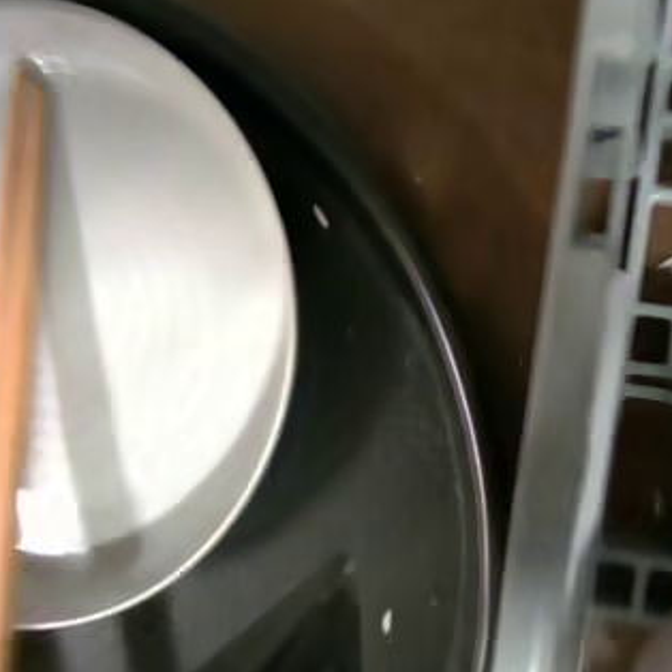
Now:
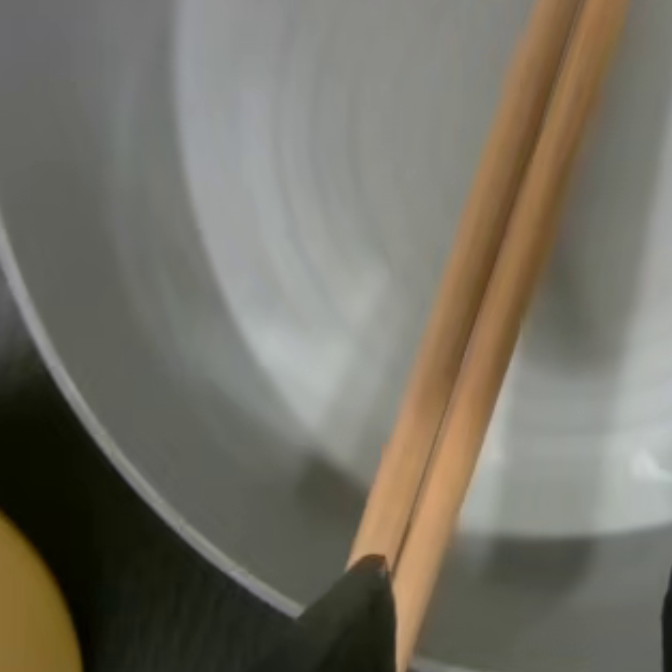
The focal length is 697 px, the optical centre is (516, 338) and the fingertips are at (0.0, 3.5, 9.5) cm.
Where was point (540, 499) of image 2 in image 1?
[106, 517]
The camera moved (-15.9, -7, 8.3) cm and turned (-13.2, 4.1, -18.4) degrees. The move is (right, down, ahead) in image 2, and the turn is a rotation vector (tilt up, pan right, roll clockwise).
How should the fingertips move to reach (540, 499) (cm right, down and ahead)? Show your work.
In image 1: (106, 517)
Lens distortion: small
With the camera's turn undone = (106, 517) rotated by (13.2, -4.1, 18.4) degrees = (30, 210)
Parallax in x = 30 - 540 = -510 px
Pixels from centre = 30 - 516 = -486 px
Depth = (focal length · move right - pixels from centre · move ahead) / parallax = (697 · (-15.9) - (-486) · 8.3) / (-510) = (-11082.3 - (-4033.8)) / (-510) = -7048.5 / (-510) = 13.8 cm
Right of the camera = (x - centre x) · depth / focal length = (540 - 516) · 13.8 / 697 = 0.5 cm
Down from the camera = (y - centre y) · depth / focal length = (499 - 338) · 13.8 / 697 = 3.2 cm
From the fingertips = (right, down, depth) - fingertips = (0.5, 3.2, 13.8) - (0.0, 3.5, 9.5) = (0.5, -0.3, 4.3) cm
Between the fingers? no
